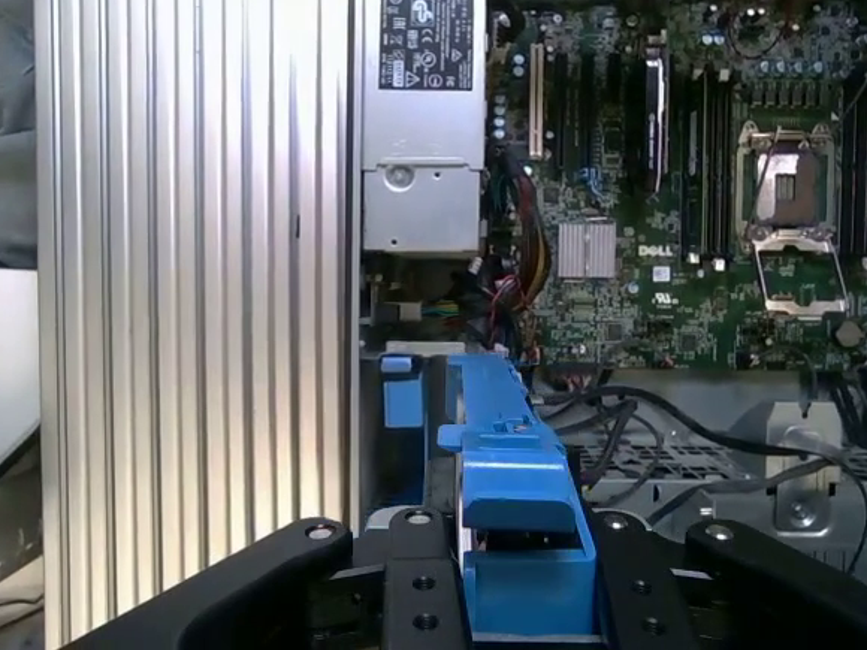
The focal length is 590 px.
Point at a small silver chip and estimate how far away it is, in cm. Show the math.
Pixel: (586, 244)
Opposite edges: (585, 223), (585, 278)
Size in pixels = 278 - 223 = 55 px
Real size ≈ 4.3 cm
Depth = focal length · real size / size in pixels = 590 · 4.3 / 55 = 46.1 cm
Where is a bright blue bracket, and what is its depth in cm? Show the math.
Pixel: (516, 475)
Opposite edges: (463, 505), (575, 486)
Size in pixels = √((575 - 463)² + (505 - 486)²) = 114 px
Real size ≈ 1.9 cm
Depth = focal length · real size / size in pixels = 590 · 1.9 / 114 = 9.8 cm
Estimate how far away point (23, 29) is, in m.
0.57
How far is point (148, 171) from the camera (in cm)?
50.5
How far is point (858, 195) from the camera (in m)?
0.46
